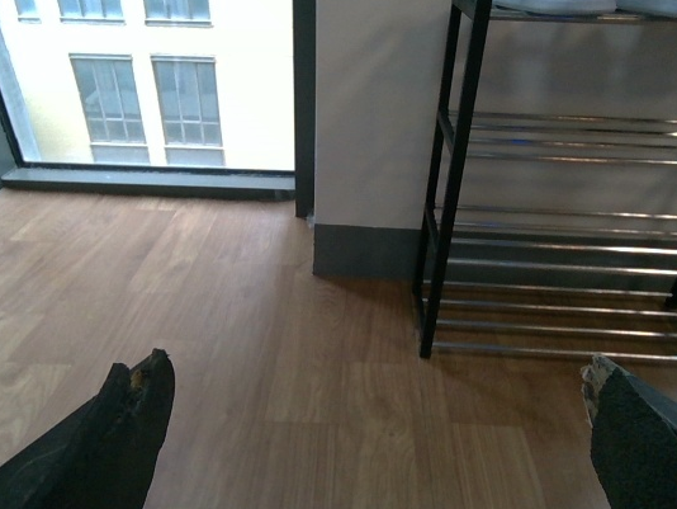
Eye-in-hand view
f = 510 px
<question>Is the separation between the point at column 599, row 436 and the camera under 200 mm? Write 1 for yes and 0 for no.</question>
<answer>1</answer>
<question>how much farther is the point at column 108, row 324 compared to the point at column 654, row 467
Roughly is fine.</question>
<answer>About 802 mm</answer>
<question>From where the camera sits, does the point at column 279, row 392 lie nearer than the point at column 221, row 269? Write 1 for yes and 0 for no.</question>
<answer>1</answer>
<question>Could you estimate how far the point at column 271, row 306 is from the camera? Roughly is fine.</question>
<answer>About 944 mm</answer>
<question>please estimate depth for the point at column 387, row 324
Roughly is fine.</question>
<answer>About 911 mm</answer>
